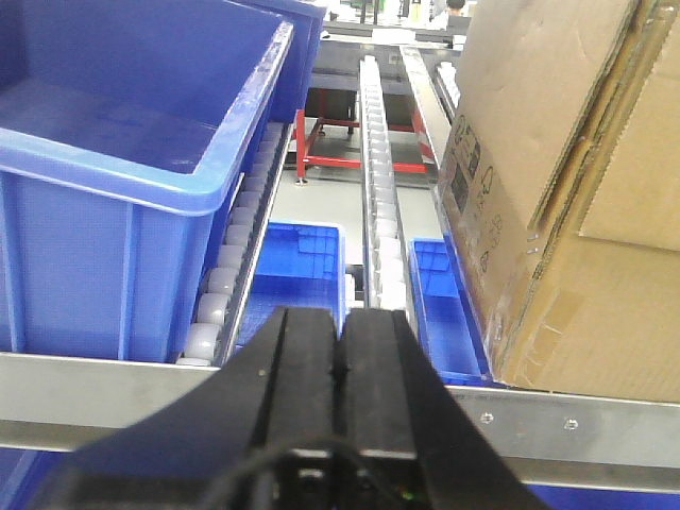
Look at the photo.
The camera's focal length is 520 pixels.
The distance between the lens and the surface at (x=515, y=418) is 38 centimeters.
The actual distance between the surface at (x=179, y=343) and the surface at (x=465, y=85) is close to 38 centimeters.
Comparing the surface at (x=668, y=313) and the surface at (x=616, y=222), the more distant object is the surface at (x=668, y=313).
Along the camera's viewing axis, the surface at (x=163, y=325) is 34 centimeters out.
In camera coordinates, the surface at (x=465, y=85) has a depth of 55 centimeters.
